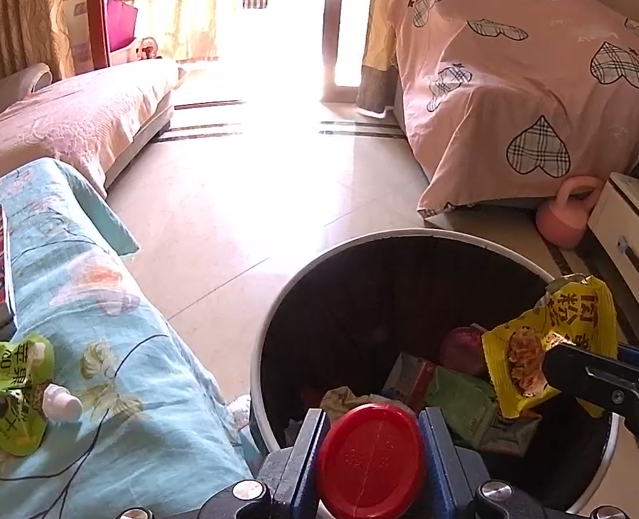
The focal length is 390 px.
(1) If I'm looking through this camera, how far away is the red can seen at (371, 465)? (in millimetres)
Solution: The red can seen at (371, 465) appears at a camera distance of 93 mm.
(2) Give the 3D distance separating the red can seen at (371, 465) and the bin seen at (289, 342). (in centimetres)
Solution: A straight line from the red can seen at (371, 465) to the bin seen at (289, 342) would be 12.5 cm long.
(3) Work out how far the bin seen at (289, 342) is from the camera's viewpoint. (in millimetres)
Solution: The range from the camera to the bin seen at (289, 342) is 215 mm.
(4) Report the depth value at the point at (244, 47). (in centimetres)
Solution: The point at (244, 47) sits 292.7 cm from the camera.
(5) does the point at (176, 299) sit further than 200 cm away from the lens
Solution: no
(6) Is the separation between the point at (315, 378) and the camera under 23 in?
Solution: yes
